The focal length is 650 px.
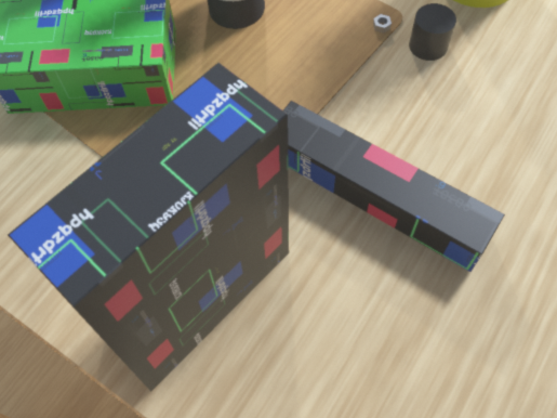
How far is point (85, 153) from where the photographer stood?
1.966 feet

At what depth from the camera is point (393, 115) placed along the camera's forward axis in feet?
2.01

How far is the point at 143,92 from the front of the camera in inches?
23.53

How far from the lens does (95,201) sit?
343mm

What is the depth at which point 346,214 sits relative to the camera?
0.57 m

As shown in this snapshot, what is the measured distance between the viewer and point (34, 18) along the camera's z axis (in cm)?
58.9

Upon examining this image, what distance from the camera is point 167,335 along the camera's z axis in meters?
0.45

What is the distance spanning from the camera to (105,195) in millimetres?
345

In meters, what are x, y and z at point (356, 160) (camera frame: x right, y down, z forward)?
(0.065, -0.041, 0.543)

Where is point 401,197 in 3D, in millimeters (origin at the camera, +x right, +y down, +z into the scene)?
(99, -10, 527)

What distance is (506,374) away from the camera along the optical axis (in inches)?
19.91

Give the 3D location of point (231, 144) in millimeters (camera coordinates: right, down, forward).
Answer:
(-26, -36, 357)
